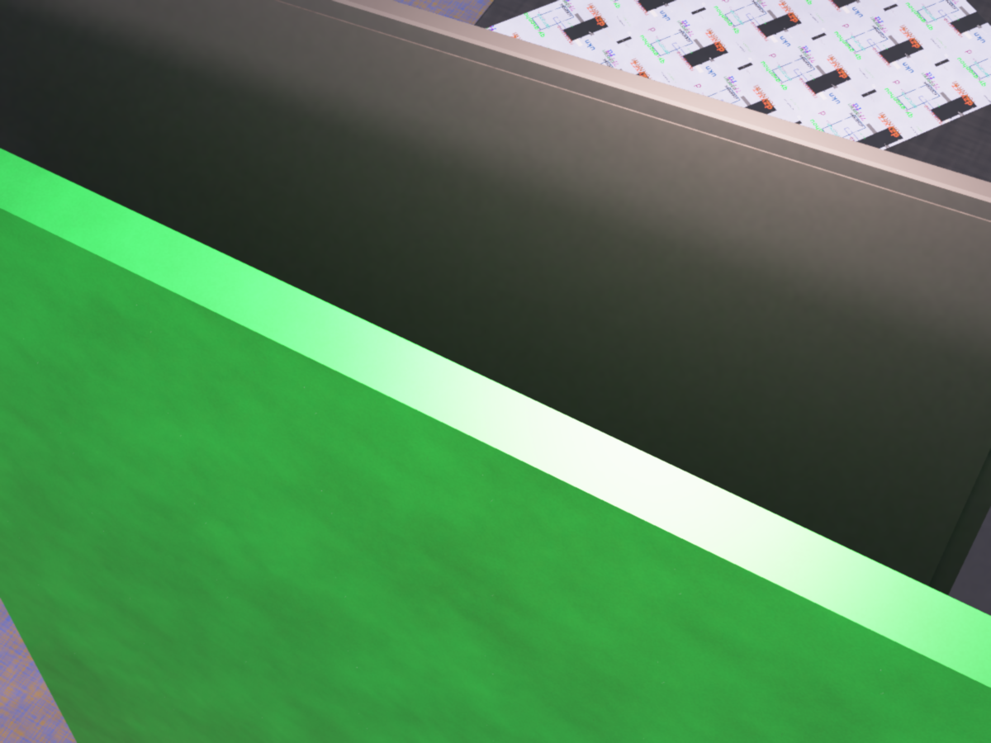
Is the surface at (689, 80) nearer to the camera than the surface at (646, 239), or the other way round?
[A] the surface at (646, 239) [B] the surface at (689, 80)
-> A
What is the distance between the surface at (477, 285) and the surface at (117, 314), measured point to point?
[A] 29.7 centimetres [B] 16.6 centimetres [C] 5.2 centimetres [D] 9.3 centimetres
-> B
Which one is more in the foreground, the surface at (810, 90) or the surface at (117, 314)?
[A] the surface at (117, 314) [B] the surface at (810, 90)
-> A
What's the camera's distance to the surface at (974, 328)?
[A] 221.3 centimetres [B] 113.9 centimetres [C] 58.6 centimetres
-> C
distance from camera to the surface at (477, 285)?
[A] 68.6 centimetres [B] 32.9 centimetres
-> A
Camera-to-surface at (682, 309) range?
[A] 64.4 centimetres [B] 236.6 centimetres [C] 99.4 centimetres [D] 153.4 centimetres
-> A
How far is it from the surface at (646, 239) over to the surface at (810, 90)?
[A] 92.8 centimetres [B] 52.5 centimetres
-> B
